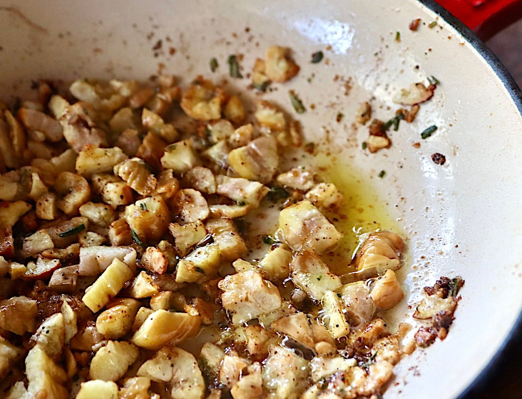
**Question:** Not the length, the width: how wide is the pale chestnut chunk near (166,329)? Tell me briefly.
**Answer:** Just about 10 mm.

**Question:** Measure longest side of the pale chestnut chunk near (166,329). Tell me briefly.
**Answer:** Roughly 19 mm.

